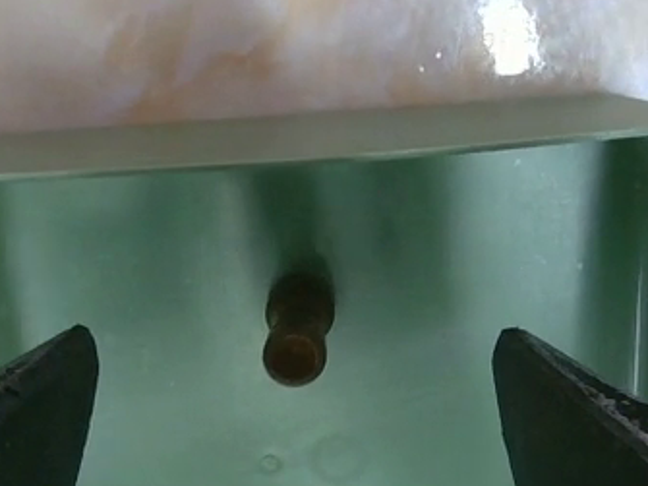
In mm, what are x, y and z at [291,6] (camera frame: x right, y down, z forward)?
(-7, -52, 167)

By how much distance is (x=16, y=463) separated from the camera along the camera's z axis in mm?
107

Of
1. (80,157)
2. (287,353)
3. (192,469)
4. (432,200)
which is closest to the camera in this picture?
(80,157)

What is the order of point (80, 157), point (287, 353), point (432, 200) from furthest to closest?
point (432, 200) > point (287, 353) > point (80, 157)

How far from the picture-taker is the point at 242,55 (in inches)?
6.70

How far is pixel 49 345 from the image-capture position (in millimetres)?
127

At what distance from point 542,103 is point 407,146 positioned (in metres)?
0.059

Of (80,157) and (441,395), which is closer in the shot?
(80,157)

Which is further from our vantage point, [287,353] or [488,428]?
[488,428]

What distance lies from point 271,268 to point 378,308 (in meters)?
0.028

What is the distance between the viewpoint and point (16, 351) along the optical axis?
0.191 meters

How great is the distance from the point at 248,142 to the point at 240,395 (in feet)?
0.266

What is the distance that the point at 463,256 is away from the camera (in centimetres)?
18.2

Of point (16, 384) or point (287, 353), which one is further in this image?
point (287, 353)

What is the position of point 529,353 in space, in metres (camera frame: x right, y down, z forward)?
(0.035, 0.019, 0.130)

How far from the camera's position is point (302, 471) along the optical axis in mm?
199

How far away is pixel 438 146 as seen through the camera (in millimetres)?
117

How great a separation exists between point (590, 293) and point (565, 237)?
16mm

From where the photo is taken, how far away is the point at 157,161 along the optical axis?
122mm

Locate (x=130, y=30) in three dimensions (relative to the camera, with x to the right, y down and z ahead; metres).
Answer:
(-0.043, -0.048, 0.169)

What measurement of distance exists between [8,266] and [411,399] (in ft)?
0.346

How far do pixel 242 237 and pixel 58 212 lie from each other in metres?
0.045

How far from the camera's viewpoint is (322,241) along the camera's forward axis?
0.595 feet
